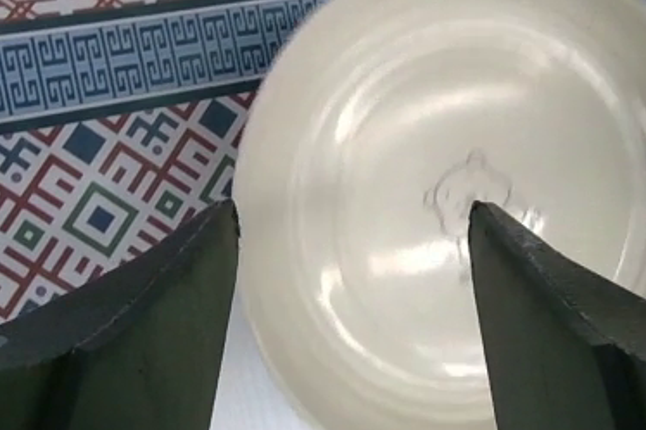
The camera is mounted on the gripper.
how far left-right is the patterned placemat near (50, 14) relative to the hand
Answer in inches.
left 5.5 in
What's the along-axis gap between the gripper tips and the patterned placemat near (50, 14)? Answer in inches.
around 6.2 in
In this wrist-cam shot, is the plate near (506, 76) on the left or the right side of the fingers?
right
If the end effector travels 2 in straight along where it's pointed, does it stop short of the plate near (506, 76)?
yep
